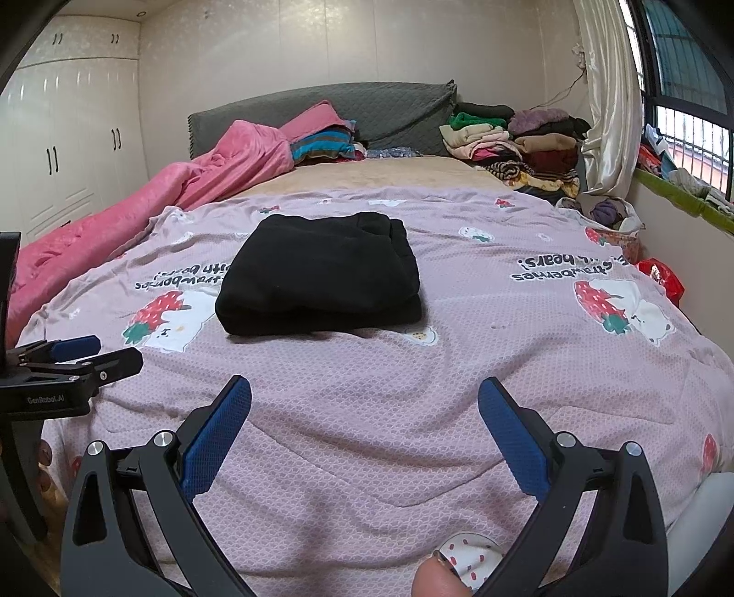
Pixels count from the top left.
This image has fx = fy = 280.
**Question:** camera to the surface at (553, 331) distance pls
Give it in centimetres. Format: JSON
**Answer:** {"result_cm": 21.5}

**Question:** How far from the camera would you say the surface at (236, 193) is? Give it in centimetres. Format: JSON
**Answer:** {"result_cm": 105.5}

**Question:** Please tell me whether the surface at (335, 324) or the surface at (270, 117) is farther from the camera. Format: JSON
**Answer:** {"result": "surface at (270, 117)"}

